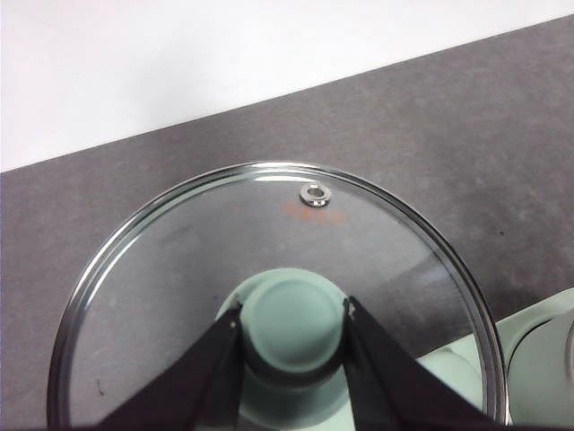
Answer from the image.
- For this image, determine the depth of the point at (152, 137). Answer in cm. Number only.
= 51.6
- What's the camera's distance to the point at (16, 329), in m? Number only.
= 0.396
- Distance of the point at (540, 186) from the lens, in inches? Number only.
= 20.1
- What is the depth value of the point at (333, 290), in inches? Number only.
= 4.4
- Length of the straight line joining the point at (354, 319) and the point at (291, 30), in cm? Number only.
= 44.4
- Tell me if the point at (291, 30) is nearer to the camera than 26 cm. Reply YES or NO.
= NO.
